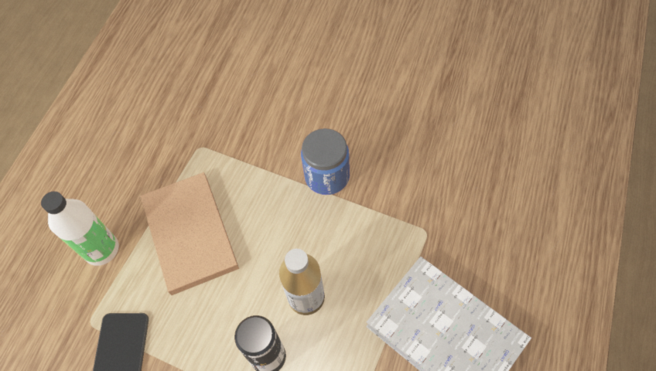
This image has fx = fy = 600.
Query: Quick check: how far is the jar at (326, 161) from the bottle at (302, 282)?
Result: approx 210 millimeters
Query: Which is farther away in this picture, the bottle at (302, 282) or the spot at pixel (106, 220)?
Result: It's the spot at pixel (106, 220).
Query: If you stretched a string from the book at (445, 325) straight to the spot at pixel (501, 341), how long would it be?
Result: approx 81 millimeters
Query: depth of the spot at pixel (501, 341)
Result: I'd say 853 millimeters.
